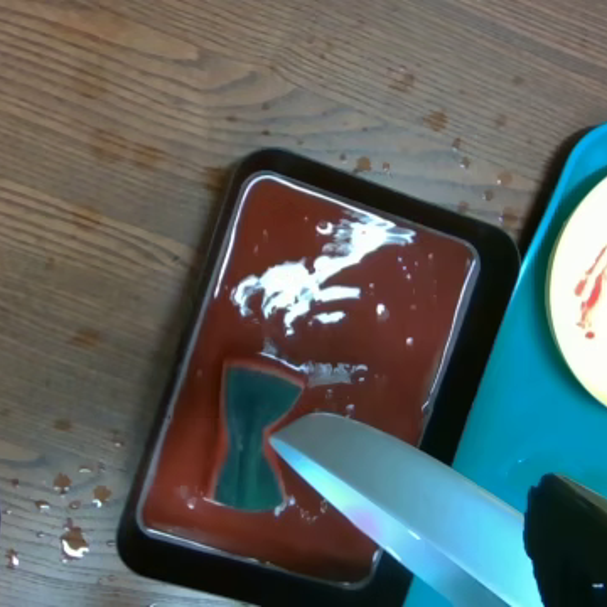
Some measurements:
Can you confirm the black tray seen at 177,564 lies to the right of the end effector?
No.

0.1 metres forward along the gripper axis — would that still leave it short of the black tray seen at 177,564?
Yes.

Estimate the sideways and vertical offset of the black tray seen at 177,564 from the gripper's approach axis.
Left 0.056 metres; down 0.243 metres.

